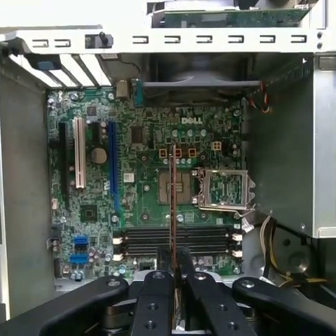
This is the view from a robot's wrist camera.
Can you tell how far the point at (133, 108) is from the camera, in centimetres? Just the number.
34.8

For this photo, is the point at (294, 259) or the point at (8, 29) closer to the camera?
point at (8, 29)

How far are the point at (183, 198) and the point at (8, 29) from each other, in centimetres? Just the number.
25.1

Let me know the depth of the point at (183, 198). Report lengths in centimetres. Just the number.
35.3

